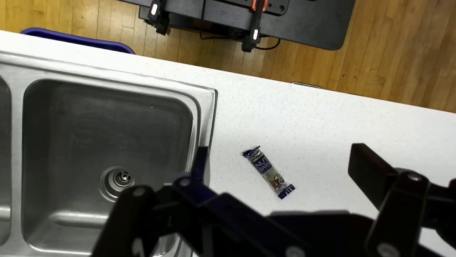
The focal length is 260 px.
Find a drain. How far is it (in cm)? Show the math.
Pixel: (118, 179)
Endpoints: (100, 192), (130, 169)
Apparent span = √((130 - 100)² + (192 - 169)²) = 38 px
Actual span ≈ 10.8 cm
Depth = focal length · actual span / apparent span = 260 · 10.8 / 38 = 73.9 cm
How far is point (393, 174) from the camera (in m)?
0.119
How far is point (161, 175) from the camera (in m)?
0.756
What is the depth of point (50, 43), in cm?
53.2
